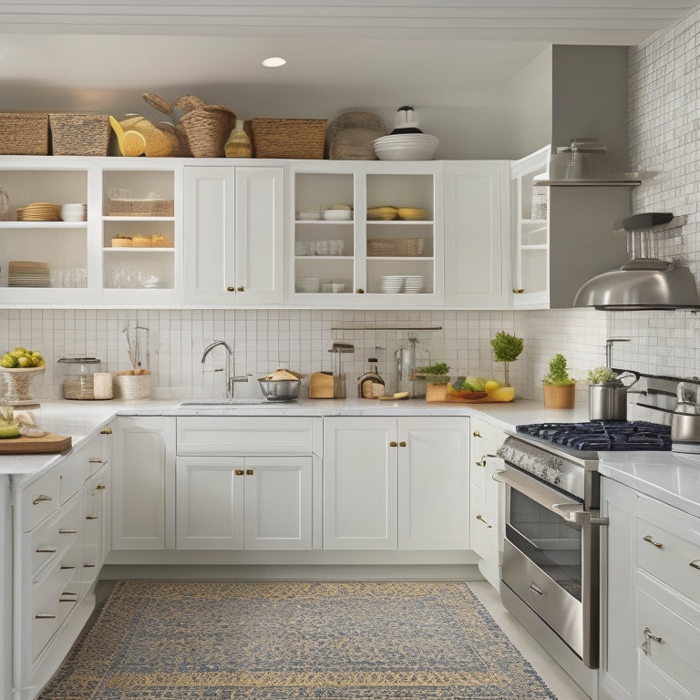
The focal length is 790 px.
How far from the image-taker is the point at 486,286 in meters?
4.53

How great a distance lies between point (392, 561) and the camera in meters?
4.29

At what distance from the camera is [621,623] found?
2531 millimetres

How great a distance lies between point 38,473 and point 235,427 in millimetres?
1658

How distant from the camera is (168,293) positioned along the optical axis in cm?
444

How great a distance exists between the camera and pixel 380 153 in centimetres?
457

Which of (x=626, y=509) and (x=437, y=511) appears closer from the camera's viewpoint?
(x=626, y=509)

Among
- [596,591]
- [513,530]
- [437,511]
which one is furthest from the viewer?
[437,511]

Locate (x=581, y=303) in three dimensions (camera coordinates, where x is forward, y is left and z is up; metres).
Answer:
(3.24, -0.95, 0.19)

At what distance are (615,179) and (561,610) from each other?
194 centimetres

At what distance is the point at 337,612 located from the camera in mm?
3748

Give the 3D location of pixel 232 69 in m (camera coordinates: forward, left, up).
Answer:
(4.24, 0.63, 1.50)

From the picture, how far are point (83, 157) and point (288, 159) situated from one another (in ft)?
3.77

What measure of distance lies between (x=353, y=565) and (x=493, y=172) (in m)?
2.35

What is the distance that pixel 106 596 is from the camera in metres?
3.98

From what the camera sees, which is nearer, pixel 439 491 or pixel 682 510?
pixel 682 510

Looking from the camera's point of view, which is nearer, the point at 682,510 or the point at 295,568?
the point at 682,510

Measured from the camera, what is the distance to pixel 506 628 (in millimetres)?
3572

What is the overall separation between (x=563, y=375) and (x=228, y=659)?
219 centimetres

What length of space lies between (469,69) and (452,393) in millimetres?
1786

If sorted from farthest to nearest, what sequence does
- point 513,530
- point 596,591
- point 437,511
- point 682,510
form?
1. point 437,511
2. point 513,530
3. point 596,591
4. point 682,510

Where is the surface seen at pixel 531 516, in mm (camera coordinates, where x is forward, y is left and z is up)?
(3215, -741, -677)

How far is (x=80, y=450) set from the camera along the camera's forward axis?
3318mm
